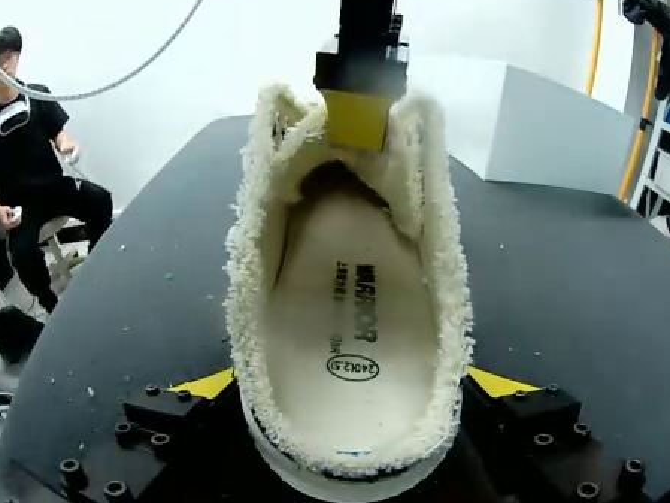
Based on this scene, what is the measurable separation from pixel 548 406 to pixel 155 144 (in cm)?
174.2

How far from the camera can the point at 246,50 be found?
1175 millimetres

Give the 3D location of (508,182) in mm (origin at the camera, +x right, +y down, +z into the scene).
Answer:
(205, -84, 330)

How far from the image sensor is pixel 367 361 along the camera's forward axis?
95mm

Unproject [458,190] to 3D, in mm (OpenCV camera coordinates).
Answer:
(124, -63, 297)

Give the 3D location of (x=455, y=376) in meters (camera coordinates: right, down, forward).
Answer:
(0.032, 0.034, 0.076)

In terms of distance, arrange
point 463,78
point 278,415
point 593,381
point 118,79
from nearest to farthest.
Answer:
point 278,415 < point 593,381 < point 463,78 < point 118,79

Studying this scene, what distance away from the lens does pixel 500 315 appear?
15.4cm

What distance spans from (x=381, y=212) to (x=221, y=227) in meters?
0.132

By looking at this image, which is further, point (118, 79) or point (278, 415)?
point (118, 79)

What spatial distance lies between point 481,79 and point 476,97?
2.5cm

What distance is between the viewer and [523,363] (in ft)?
0.415

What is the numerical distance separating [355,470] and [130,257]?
0.656ft

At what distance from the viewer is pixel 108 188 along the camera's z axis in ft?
4.781

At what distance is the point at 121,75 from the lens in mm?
1114

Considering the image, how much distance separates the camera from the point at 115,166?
1.395 m

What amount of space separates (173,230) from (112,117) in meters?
1.610

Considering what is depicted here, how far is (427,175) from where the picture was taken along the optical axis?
110mm

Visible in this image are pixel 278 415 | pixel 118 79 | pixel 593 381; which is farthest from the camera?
pixel 118 79

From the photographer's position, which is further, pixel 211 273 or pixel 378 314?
pixel 211 273

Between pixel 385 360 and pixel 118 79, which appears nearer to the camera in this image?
pixel 385 360

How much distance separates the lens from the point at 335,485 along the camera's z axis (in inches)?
2.55

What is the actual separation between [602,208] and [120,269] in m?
0.522
